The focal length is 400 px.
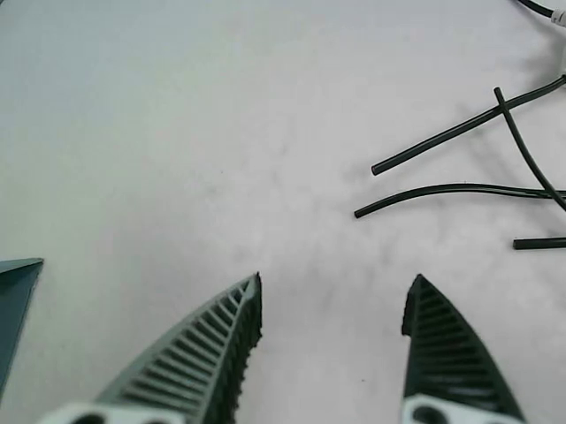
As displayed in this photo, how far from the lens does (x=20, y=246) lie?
21.9 cm

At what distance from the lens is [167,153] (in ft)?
0.763

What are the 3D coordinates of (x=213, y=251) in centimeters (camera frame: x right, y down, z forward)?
(-3.0, 2.2, 20.2)

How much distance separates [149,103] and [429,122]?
16.6 cm

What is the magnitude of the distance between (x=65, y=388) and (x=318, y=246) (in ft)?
0.438

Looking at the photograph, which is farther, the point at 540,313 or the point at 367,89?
the point at 367,89

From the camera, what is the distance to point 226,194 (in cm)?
21.5

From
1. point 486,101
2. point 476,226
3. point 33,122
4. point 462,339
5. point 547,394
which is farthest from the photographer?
point 33,122

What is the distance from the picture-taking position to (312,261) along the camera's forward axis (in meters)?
0.193

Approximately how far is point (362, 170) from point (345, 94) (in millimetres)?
51

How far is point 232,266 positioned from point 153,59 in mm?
155

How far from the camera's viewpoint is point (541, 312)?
6.78 inches

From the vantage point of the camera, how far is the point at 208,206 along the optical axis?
0.702ft

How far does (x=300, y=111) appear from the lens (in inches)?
9.14

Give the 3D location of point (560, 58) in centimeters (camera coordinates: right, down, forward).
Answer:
(15.9, -8.2, 22.2)

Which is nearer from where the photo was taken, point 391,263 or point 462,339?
point 462,339

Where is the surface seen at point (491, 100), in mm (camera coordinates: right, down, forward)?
(117, -57, 218)

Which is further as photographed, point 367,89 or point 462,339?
point 367,89

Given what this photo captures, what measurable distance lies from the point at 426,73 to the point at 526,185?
8.2 cm

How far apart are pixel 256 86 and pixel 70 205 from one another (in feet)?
0.419

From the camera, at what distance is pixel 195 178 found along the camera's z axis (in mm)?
222

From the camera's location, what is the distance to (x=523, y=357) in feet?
0.544

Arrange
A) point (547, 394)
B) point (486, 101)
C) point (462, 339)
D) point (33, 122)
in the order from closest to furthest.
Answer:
point (462, 339), point (547, 394), point (486, 101), point (33, 122)
